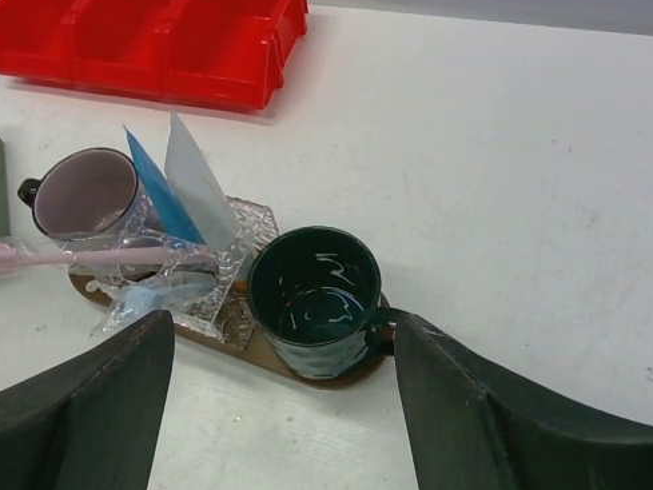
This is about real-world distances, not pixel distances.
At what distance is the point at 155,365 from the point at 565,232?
429 millimetres

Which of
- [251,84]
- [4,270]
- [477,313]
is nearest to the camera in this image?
[4,270]

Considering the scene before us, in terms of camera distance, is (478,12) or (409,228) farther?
(478,12)

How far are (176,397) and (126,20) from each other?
1.599ft

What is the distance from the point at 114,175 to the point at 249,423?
236 mm

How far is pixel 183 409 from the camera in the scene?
1.384 feet

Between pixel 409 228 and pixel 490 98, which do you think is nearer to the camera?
pixel 409 228

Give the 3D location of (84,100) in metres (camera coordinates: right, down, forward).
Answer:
(-0.293, -0.175, 0.620)

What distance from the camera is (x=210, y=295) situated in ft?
1.148

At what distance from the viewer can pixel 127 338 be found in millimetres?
114

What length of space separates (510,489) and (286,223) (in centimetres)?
43.9

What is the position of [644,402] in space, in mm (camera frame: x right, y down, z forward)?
(234, 116, 396)

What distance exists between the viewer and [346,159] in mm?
537

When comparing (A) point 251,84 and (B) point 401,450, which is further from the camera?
(A) point 251,84

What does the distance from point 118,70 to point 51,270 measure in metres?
0.235

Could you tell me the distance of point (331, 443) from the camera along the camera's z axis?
39.9 cm

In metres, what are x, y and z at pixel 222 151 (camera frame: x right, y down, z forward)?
(-0.112, -0.100, 0.559)

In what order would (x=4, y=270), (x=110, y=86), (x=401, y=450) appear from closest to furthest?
(x=4, y=270) < (x=401, y=450) < (x=110, y=86)

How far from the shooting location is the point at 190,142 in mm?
317

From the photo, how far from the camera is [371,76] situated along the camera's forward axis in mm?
592

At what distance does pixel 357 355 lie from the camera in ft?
1.201

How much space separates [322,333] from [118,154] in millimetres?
217

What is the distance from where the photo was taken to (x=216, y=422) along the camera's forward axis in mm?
415
